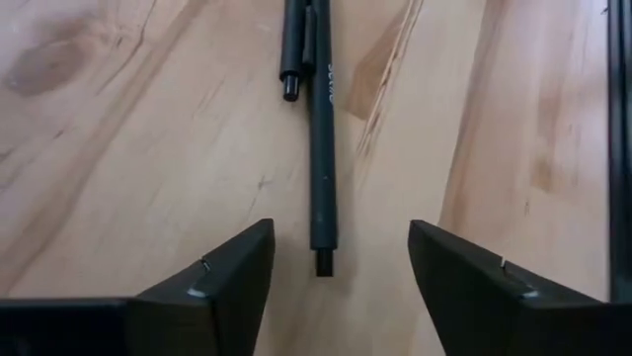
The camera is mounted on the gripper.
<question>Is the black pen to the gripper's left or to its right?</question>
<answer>left</answer>
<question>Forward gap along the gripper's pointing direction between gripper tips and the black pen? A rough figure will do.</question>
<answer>about 4 cm</answer>
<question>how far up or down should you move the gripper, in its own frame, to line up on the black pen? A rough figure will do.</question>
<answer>6 cm up</answer>
